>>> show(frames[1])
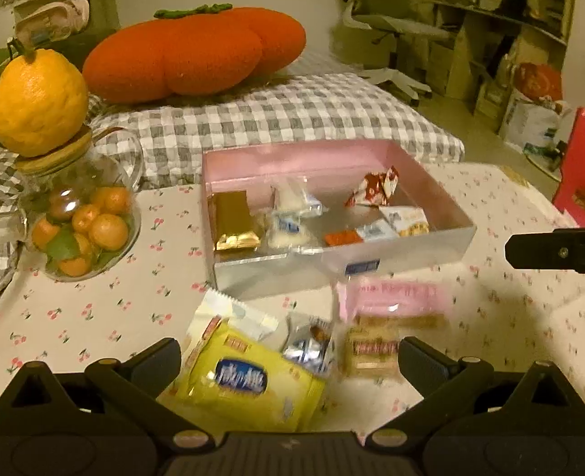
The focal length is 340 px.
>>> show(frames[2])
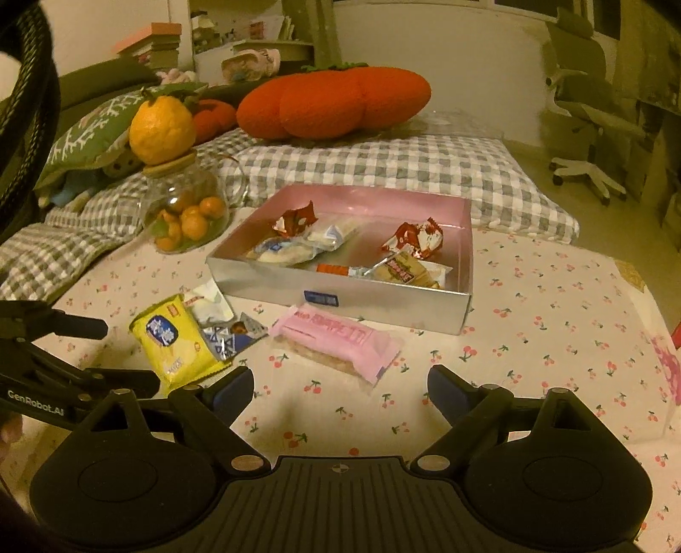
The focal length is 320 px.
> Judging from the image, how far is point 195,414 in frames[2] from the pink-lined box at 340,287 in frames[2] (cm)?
19.6cm
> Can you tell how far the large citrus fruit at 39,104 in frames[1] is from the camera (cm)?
19.1cm
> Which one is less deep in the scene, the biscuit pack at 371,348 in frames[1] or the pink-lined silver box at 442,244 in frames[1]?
the biscuit pack
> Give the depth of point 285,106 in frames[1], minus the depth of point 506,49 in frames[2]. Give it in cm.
-91.0cm
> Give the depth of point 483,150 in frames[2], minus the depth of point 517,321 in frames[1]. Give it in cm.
19.8cm
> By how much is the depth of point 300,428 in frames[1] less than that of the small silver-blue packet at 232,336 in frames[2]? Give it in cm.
6.5cm
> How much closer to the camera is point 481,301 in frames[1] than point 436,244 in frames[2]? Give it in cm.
4.6cm
